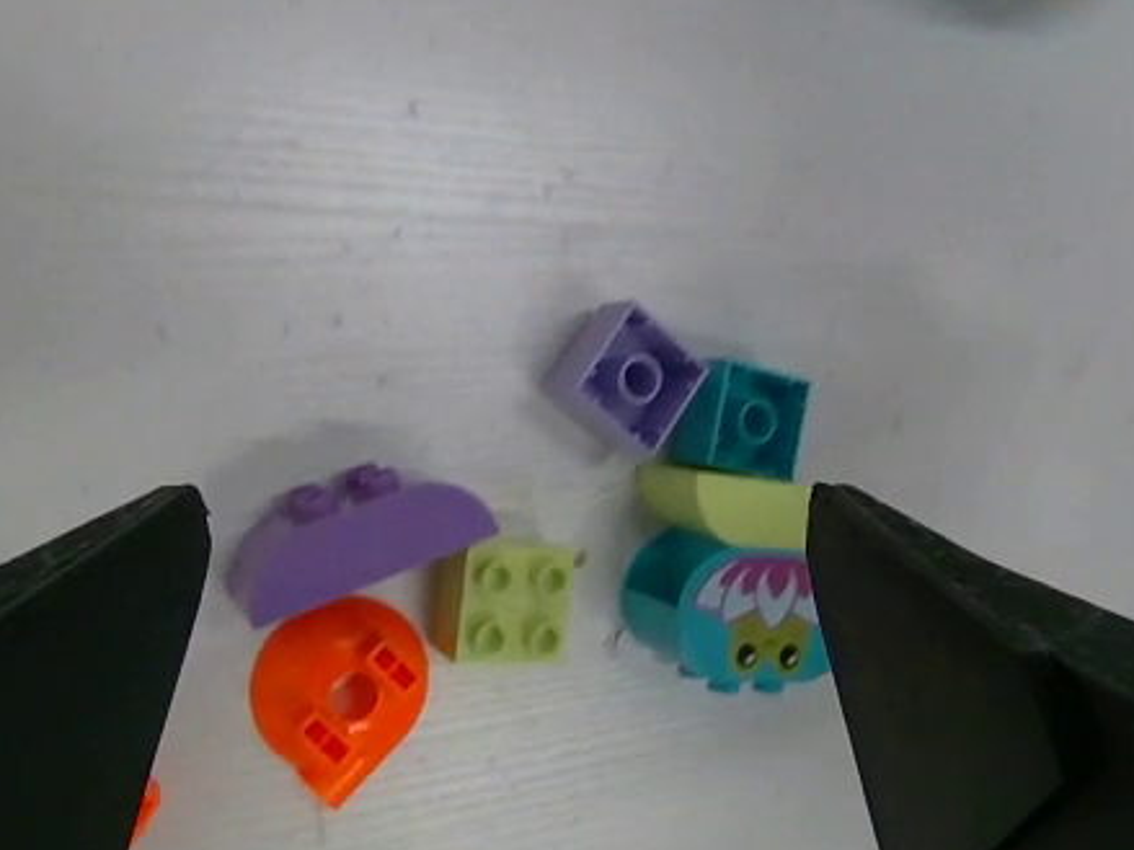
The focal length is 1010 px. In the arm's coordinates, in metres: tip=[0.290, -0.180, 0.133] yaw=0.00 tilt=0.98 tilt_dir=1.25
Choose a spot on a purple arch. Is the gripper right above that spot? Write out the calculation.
Purple arch: pixel (357, 541)
Spot straight below the gripper: (315, 468)
Offset right in the picture ≈ 0.004 m
Offset up in the picture ≈ -0.017 m
Picture right, in the arm's axes = (cos(yaw), sin(yaw)) = (cos(0.00), sin(0.00)) = (1.000, 0.000)
Picture up, in the arm's axes = (-sin(yaw), cos(yaw)) = (0.000, 1.000)
Move = offset right * picture right + offset up * picture up = 0.004 * (1.000, 0.000) + (-0.017) * (0.000, 1.000) = (0.004, -0.017) m
New position = tip + move = (0.290, -0.180) + (0.004, -0.017) = (0.294, -0.197) m
Distance to move = sqrt(0.004^2 + (-0.017)^2) = 0.017 m
Lined up (within 0.02 m)? 0.017 < 0.02, so yes
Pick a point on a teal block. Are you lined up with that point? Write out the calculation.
Teal block: pixel (727, 618)
Spot straight below the gripper: (315, 468)
Offset right in the picture ≈ 0.109 m
Offset up in the picture ≈ -0.045 m
Picture right, in the arm's axes = (cos(yaw), sin(yaw)) = (cos(0.00), sin(0.00)) = (1.000, 0.000)
Picture up, in the arm's axes = (-sin(yaw), cos(yaw)) = (0.000, 1.000)
Move = offset right * picture right + offset up * picture up = 0.109 * (1.000, 0.000) + (-0.045) * (0.000, 1.000) = (0.109, -0.045) m
New position = tip + move = (0.290, -0.180) + (0.109, -0.045) = (0.399, -0.225) m
Distance to move = sqrt(0.109^2 + (-0.045)^2) = 0.118 m
Lined up (within 0.02 m)? 0.118 >= 0.02, so no
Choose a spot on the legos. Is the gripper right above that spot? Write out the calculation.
Legos: pixel (528, 600)
Spot straight below the gripper: (315, 468)
Offset right in the picture ≈ 0.053 m
Offset up in the picture ≈ -0.037 m
Picture right, in the arm's axes = (cos(yaw), sin(yaw)) = (cos(0.00), sin(0.00)) = (1.000, 0.000)
Picture up, in the arm's axes = (-sin(yaw), cos(yaw)) = (0.000, 1.000)
Move = offset right * picture right + offset up * picture up = 0.053 * (1.000, 0.000) + (-0.037) * (0.000, 1.000) = (0.053, -0.037) m
New position = tip + move = (0.290, -0.180) + (0.053, -0.037) = (0.343, -0.217) m
Distance to move = sqrt(0.053^2 + (-0.037)^2) = 0.065 m
Lined up (within 0.02 m)? 0.065 >= 0.02, so no
